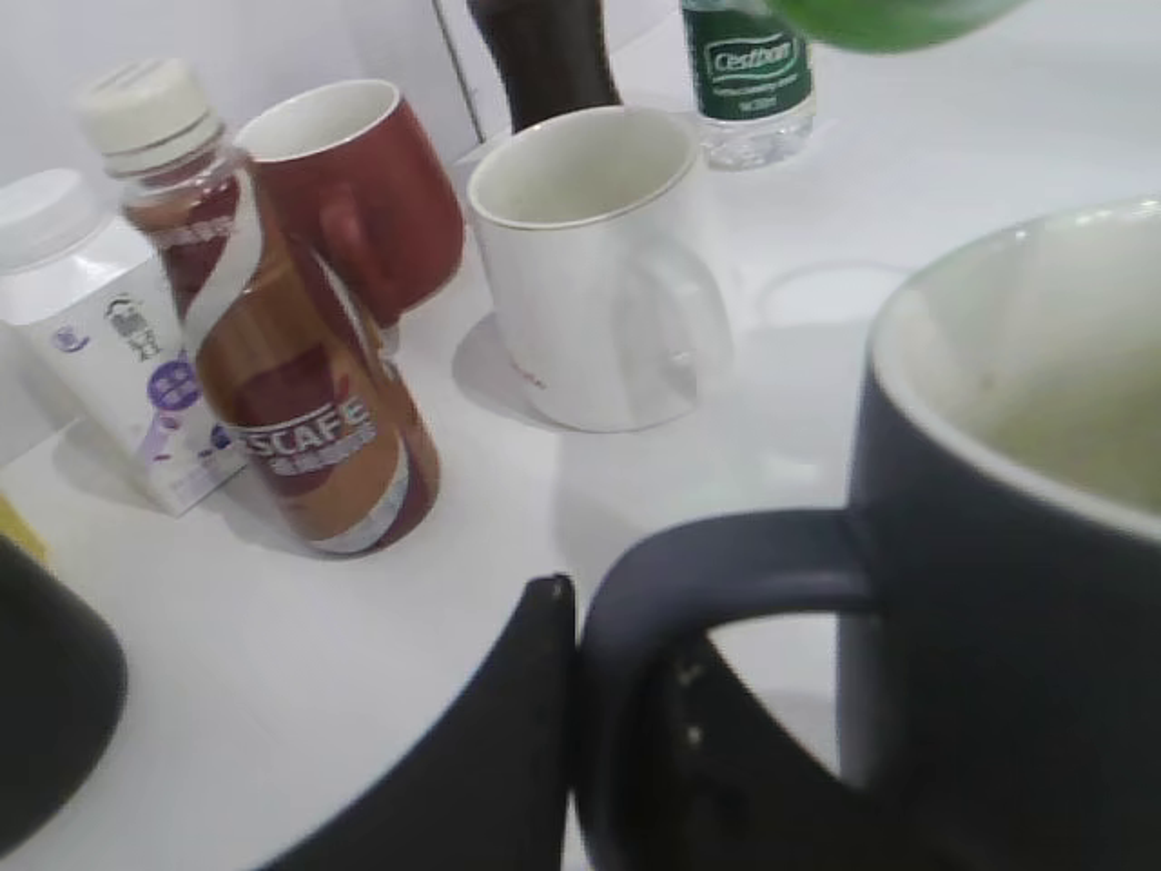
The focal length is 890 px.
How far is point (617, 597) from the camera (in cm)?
9.9
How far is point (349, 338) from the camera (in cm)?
27.0
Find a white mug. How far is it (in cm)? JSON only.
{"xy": [599, 254], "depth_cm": 27.6}
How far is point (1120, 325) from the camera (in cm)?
12.4
